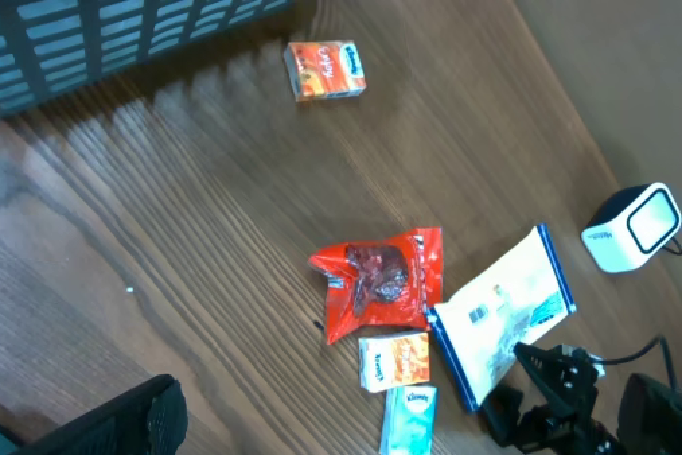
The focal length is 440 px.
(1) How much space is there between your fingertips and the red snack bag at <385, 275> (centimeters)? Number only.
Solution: 33.1
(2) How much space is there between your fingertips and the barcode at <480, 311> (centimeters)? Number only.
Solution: 44.7
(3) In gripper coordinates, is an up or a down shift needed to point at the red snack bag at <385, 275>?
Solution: down
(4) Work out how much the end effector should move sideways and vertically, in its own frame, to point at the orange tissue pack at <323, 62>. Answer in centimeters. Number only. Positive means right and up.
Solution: -8.0, 4.3
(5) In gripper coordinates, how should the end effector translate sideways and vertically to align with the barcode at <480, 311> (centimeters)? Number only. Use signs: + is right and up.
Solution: 9.4, -23.5
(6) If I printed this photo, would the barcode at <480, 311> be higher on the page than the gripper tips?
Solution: yes
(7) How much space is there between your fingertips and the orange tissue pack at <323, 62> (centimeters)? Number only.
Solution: 41.0
